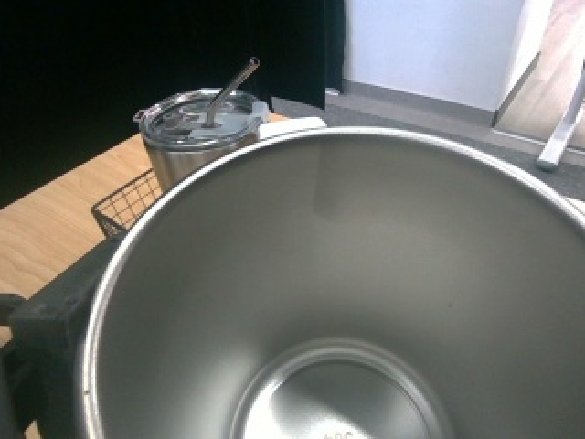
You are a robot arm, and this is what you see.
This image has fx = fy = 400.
> Which has more distance from the camera: the point at column 468, row 28 or the steel tumbler located at column 187, row 138?
The point at column 468, row 28
> Please tell me the depth of the point at column 300, row 32 as seen from the camera. Report lengths in m.
1.45 m
> Give me the depth of the point at column 379, row 28. Report lengths in m.
1.80 m
> The point at column 63, row 72 and the point at column 545, row 39: which one is nearer to the camera?
The point at column 63, row 72
> What is the distance between the camera and the point at column 163, row 127, in m?
0.27 m
> What distance is the point at column 19, row 143 from the camera at, in m?
0.99 m
